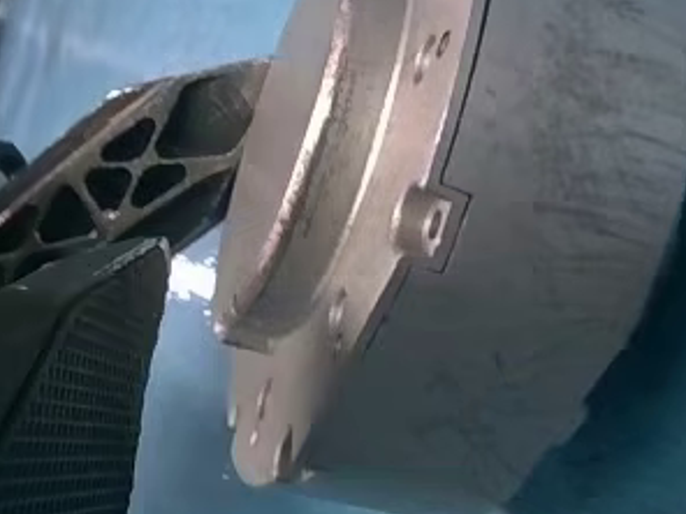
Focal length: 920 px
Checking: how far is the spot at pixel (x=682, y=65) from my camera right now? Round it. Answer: Somewhere near 0.10 m.
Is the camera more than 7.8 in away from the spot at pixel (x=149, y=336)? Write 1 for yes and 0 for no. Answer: 0
